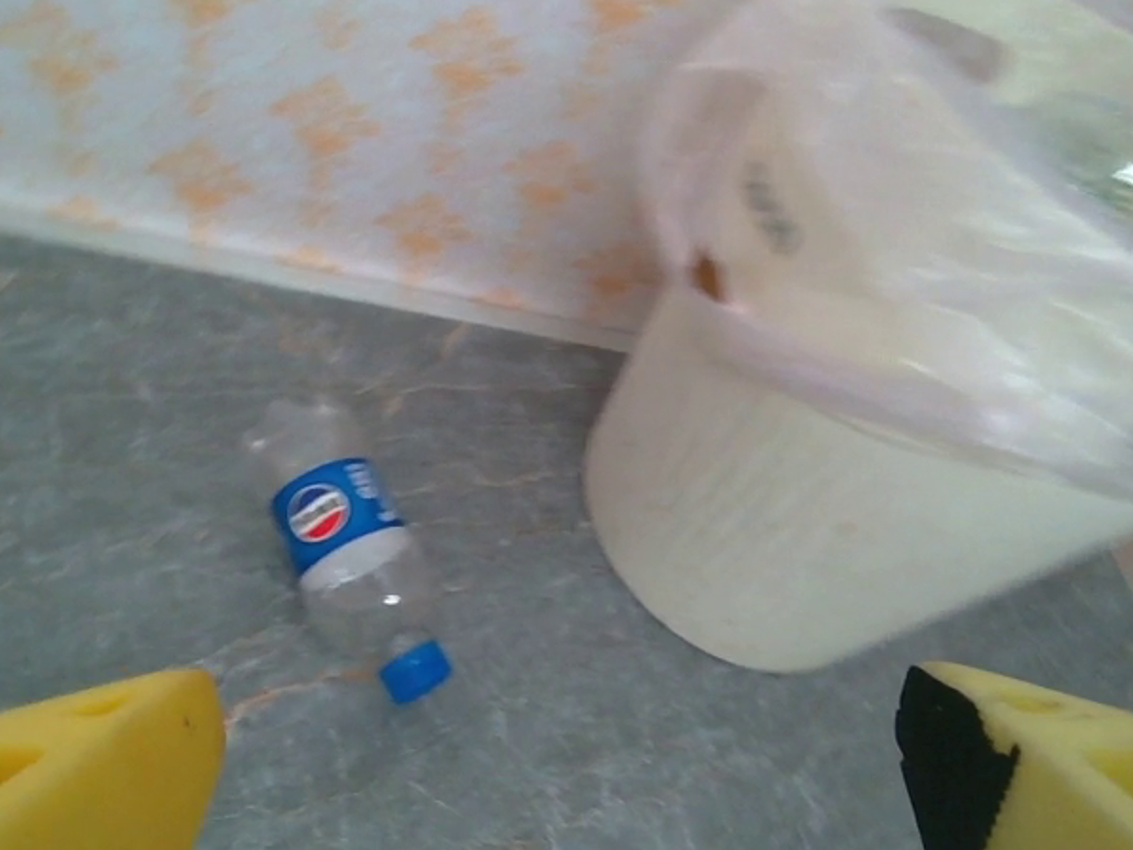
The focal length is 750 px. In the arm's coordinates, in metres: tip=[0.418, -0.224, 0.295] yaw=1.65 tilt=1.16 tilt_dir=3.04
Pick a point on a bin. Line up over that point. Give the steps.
Bin: at (799, 542)
Spot straight below the gripper: below the image
Error right in the image ≈ 0.172 m
Error up in the image ≈ 0.136 m
Image right, in the arm's axes = (cos(yaw), sin(yaw)) = (cos(1.65), sin(1.65)) = (-0.079, 0.997)
Image up, in the arm's axes = (-sin(yaw), cos(yaw)) = (-0.997, -0.079)
Move = error right * image right + error up * image up = 0.172 * (-0.079, 0.997) + 0.136 * (-0.997, -0.079) = (-0.149, 0.161) m
Target = tip + move = (0.418, -0.224) + (-0.149, 0.161) = (0.269, -0.063) m
Distance to move = sqrt((-0.149)^2 + 0.161^2) = 0.219 m
Lined up before the move (within 0.02 m)? 0.219 >= 0.02, so no
